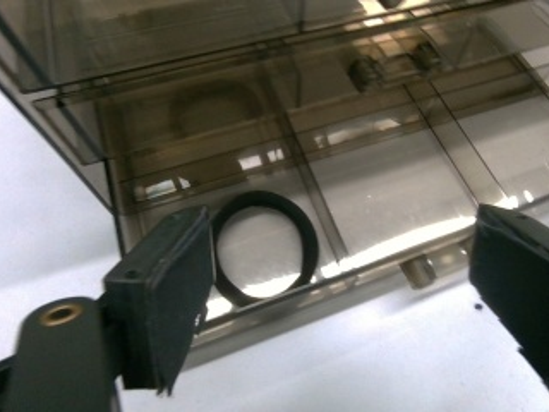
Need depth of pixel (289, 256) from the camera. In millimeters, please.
155 mm

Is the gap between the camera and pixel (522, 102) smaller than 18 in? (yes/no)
yes

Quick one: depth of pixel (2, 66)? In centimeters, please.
9.5 cm

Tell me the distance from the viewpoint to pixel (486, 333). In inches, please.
5.5 in

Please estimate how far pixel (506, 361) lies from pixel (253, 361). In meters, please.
0.097 m

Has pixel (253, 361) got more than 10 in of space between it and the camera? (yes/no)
no

